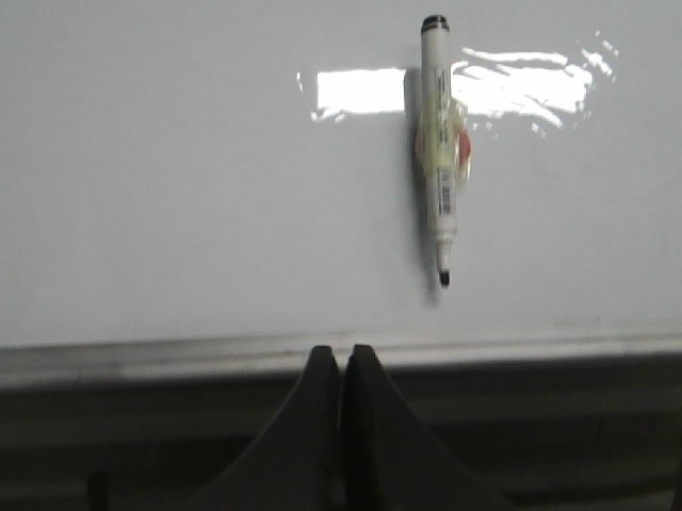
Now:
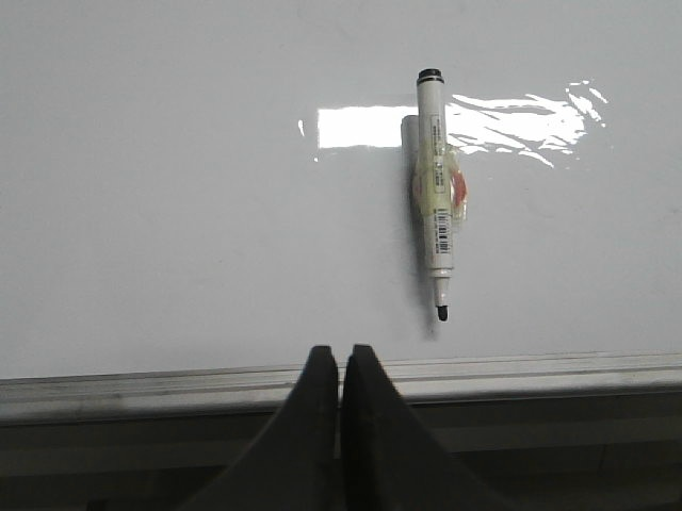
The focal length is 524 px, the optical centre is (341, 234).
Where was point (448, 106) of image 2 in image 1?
[454, 60]
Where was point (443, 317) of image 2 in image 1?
[445, 283]
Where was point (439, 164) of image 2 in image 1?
[443, 119]
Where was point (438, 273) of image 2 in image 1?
[441, 236]
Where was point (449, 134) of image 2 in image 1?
[455, 89]
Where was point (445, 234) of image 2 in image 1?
[449, 195]
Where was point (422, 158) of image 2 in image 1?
[426, 113]
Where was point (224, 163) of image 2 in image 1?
[217, 123]
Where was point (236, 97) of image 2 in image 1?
[228, 51]
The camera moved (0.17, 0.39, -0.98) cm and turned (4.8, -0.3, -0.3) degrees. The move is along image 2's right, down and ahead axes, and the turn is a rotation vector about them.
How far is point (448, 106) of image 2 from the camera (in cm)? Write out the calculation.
In image 1: (454, 60)
Lens distortion: small
With the camera's turn undone = (454, 60) rotated by (-4.8, 0.3, 0.3) degrees = (455, 108)
Shift in x = 455 - 448 = 7 px, too small to triangulate
Depth by eye ~ 32.3 cm
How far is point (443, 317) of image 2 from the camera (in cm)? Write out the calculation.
In image 1: (445, 283)
Lens distortion: small
With the camera's turn undone = (445, 283) rotated by (-4.8, 0.3, 0.3) degrees = (449, 328)
Shift in y = 328 - 317 = 11 px
Pixels from centre = 328 - 234 = 94 px
Depth = (focal length * move down - pixels from centre * move ahead) / shift = (524 * 0.39 - 94 * (-0.98)) / 11 = (204.36 - (-92.12)) / 11 = 296.48 / 11 = 27.0 cm
